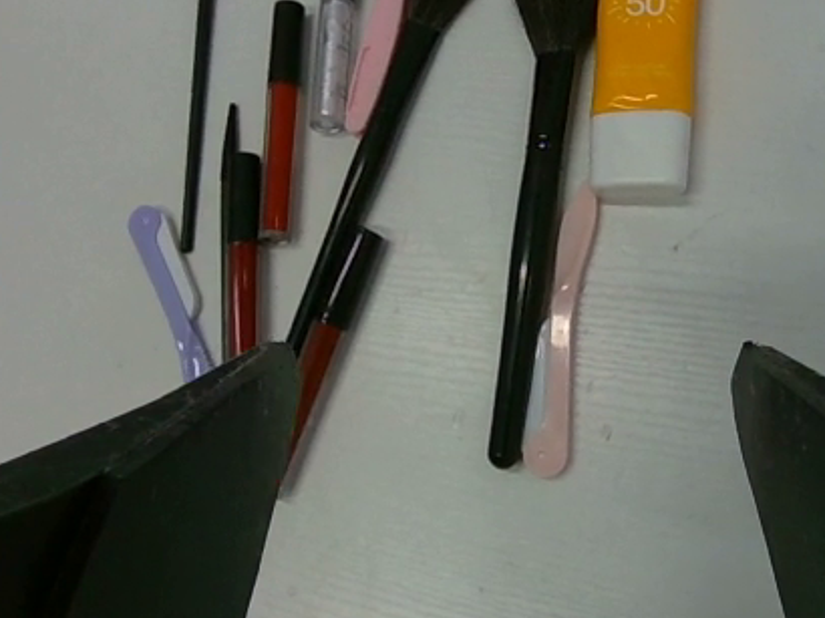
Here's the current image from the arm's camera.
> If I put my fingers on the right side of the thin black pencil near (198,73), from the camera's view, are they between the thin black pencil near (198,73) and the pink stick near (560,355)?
yes
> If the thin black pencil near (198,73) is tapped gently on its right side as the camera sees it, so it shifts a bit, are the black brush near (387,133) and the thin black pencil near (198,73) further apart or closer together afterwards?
further apart
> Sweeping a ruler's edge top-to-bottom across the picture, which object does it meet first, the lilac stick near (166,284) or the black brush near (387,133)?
the black brush
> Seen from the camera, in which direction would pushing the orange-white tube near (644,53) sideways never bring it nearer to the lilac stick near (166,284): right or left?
right
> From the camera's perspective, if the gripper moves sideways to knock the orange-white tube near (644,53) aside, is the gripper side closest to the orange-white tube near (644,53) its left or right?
right
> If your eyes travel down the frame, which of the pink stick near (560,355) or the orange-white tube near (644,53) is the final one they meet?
the pink stick
